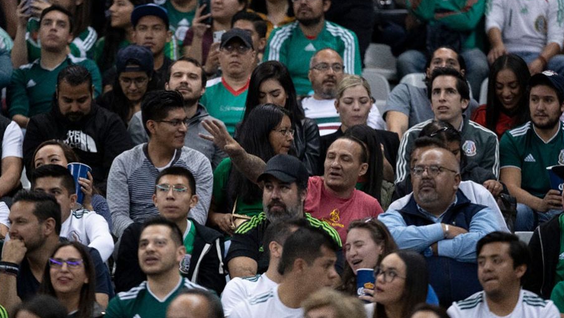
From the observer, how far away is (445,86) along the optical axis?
1749 centimetres

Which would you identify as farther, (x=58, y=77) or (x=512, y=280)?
(x=58, y=77)

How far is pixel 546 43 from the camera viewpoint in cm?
2135

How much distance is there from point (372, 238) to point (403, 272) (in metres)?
1.20

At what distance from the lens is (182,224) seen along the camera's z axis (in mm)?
14397

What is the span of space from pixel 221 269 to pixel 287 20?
7373mm

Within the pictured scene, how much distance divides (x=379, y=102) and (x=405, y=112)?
201 centimetres

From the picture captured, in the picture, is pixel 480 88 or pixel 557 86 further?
pixel 480 88

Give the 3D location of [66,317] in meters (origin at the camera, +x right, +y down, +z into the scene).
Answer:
(-1.05, 0.77, 11.70)

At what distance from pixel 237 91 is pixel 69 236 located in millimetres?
4390

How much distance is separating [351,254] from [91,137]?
14.8 feet

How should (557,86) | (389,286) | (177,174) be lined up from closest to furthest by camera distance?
(389,286)
(177,174)
(557,86)

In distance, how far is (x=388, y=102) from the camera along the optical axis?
18970 mm

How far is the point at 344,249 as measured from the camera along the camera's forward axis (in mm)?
14173

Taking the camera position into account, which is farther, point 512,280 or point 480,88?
point 480,88

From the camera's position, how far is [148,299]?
1269cm

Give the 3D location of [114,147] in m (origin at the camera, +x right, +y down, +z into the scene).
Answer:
(-1.21, -0.08, 17.23)

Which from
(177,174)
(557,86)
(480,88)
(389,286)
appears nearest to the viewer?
(389,286)

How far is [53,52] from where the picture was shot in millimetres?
19481

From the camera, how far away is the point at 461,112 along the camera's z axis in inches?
688

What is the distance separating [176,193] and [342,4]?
791 cm

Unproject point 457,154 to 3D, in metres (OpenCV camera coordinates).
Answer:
(1.18, -0.03, 16.05)

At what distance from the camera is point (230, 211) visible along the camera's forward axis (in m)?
16.2
